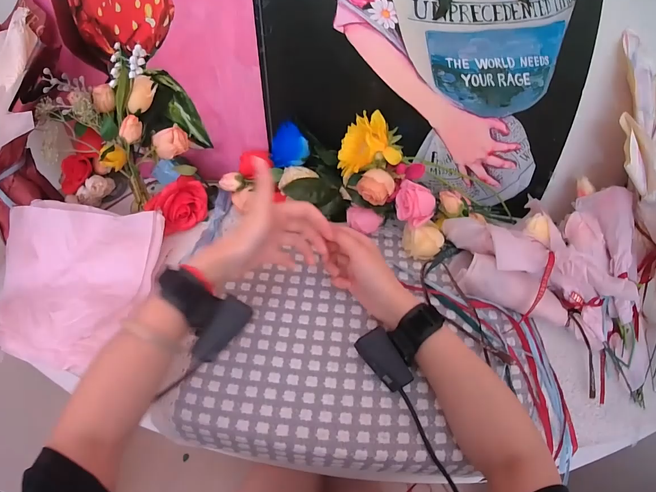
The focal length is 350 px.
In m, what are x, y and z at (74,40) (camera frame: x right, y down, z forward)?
(-0.398, -0.344, 0.376)

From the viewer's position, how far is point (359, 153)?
437mm

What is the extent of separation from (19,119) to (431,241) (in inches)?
21.59

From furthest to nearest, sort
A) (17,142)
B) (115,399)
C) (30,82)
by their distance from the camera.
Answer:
(17,142), (30,82), (115,399)

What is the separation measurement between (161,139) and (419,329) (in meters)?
0.382

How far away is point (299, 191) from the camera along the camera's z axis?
47.3cm

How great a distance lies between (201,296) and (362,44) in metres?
0.353

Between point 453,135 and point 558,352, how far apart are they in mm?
336

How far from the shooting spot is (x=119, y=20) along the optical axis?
1.190 ft

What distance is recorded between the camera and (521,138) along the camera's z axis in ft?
1.460

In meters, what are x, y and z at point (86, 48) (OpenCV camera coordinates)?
(-0.376, -0.327, 0.390)

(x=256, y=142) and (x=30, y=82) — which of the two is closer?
(x=30, y=82)

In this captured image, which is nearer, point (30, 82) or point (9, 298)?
point (30, 82)

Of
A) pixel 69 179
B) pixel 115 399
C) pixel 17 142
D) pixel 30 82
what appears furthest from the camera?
pixel 69 179

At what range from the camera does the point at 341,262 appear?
1.415 feet

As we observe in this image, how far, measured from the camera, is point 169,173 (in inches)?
19.80

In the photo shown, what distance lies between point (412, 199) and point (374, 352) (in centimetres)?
19.7

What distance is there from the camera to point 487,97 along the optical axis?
1.348ft

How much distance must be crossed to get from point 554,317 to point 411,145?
31.6cm

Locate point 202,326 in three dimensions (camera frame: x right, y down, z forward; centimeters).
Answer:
(-11.6, 7.6, 30.1)

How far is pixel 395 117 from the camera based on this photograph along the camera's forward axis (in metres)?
0.456

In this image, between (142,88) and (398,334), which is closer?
(398,334)

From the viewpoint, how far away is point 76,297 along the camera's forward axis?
36.8cm
